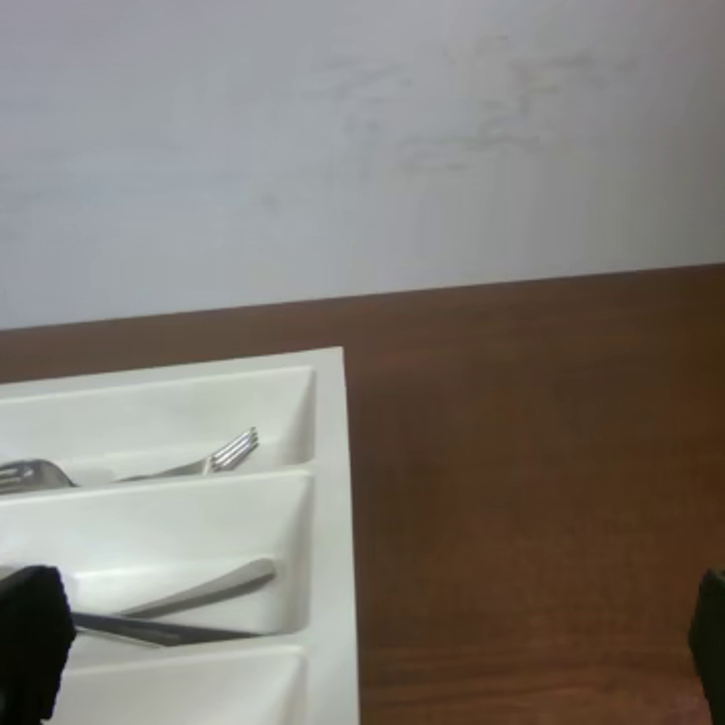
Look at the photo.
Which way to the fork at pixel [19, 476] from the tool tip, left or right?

Left

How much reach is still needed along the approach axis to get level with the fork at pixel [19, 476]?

0.251 m

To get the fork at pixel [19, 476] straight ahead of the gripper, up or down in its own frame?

Down

